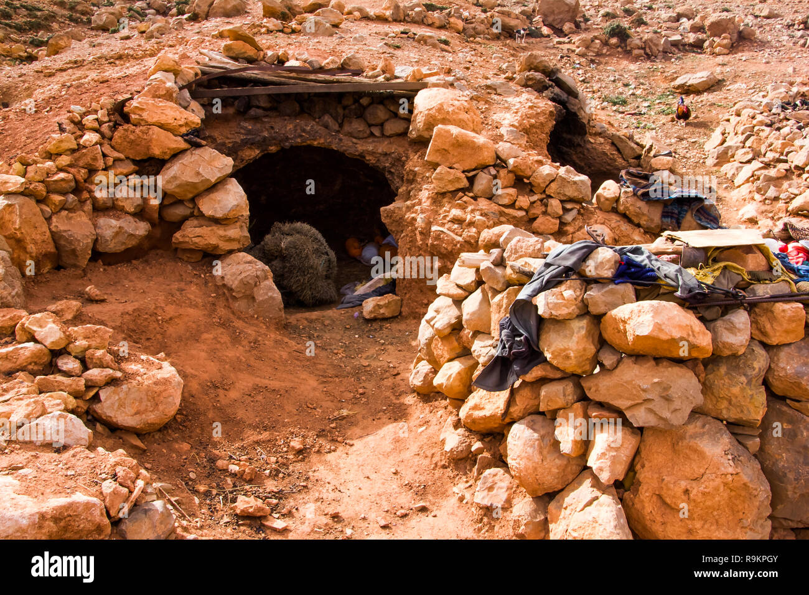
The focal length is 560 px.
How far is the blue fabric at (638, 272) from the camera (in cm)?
322.7
